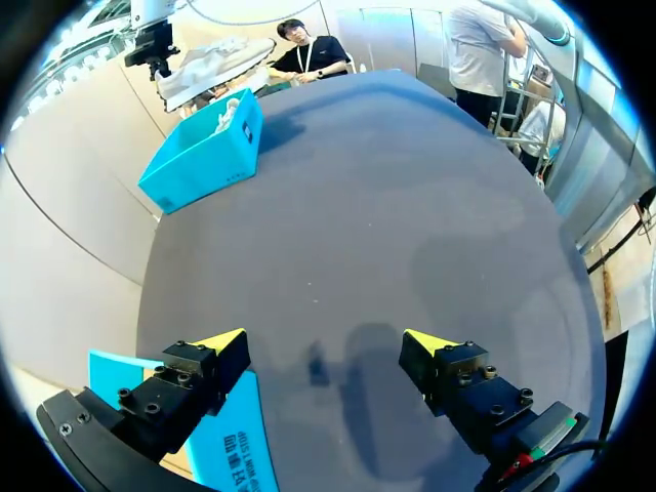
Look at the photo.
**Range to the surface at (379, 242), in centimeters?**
31.7

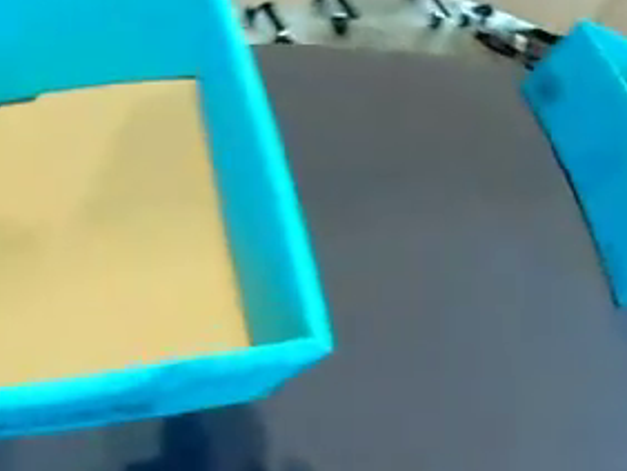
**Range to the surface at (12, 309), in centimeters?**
27.9

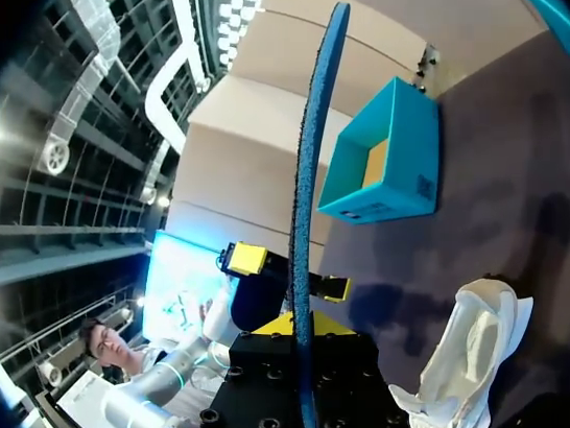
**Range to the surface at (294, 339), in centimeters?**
7.7

